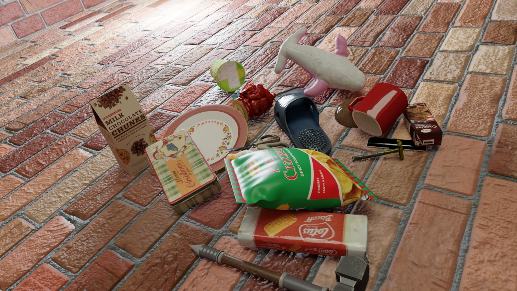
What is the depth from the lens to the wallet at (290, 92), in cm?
105.9
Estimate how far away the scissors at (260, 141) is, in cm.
88.4
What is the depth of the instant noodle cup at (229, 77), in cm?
119.3
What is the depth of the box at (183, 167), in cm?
84.0
